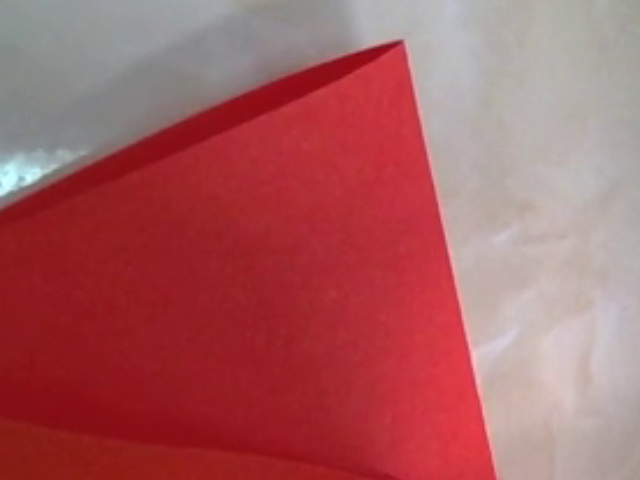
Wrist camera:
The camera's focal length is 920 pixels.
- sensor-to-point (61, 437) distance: 0.070 meters
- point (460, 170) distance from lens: 0.100 meters
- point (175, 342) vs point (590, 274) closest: Point (175, 342)
